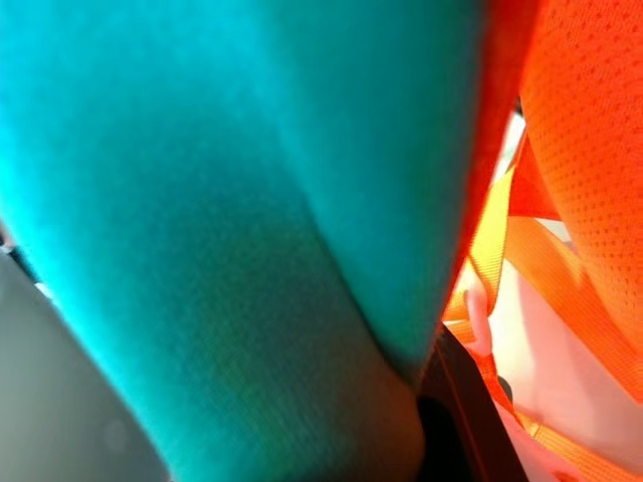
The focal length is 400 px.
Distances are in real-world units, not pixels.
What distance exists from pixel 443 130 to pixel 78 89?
0.153ft

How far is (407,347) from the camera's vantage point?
6.0cm

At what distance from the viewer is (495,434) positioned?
62mm

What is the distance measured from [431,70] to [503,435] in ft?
0.185

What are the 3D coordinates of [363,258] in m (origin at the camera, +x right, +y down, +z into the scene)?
(0.007, 0.002, 0.055)

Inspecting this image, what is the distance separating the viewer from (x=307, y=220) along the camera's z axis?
54mm

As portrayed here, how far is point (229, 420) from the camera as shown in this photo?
53 millimetres

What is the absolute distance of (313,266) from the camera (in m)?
0.054

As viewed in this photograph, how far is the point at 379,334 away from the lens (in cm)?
5.9

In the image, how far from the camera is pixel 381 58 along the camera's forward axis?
0.048 metres

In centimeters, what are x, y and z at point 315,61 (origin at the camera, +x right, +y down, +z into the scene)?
(0.0, -2.2, 4.8)

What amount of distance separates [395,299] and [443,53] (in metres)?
0.033

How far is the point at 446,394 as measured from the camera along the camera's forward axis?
64 mm

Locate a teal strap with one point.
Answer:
(252, 231)
